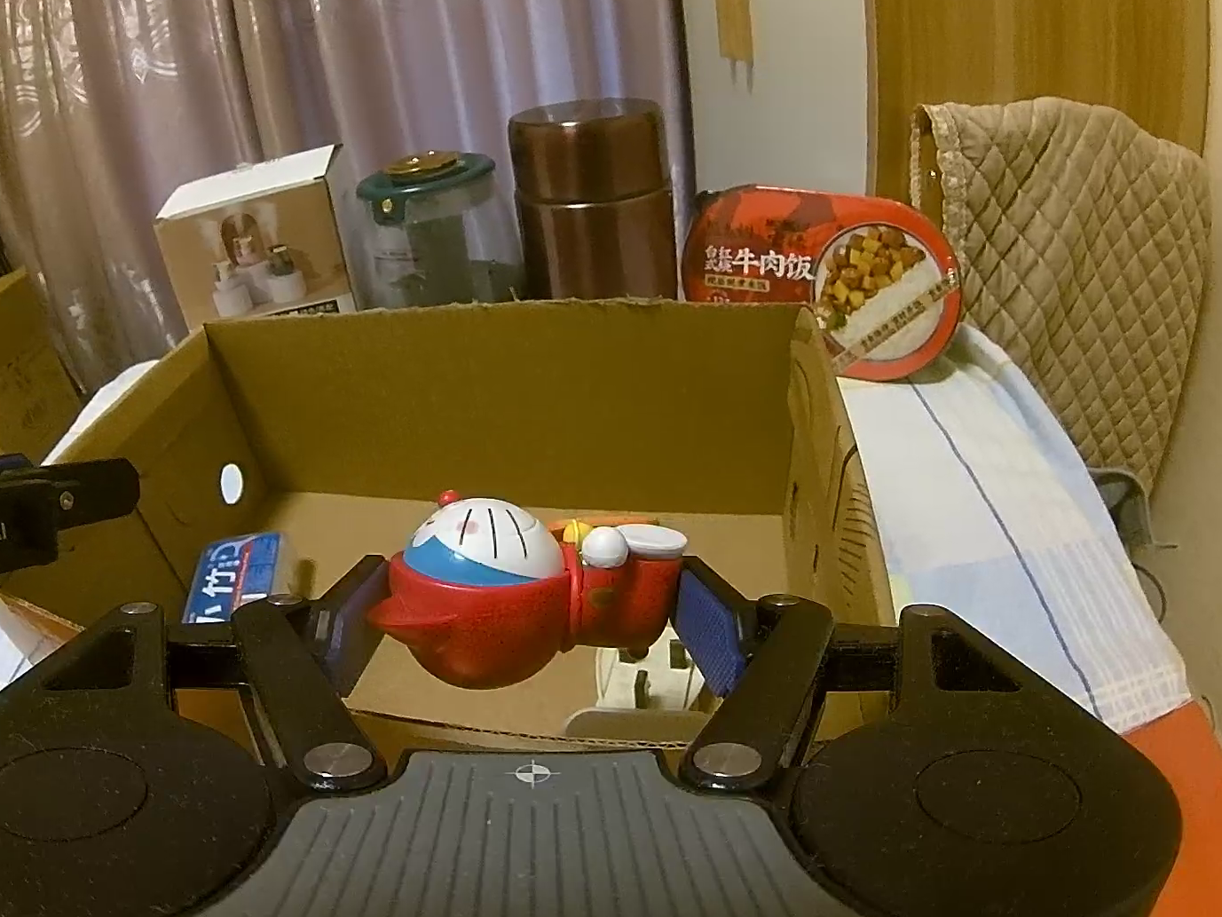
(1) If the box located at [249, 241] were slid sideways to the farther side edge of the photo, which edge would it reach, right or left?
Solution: right
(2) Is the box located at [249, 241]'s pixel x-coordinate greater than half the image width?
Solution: no
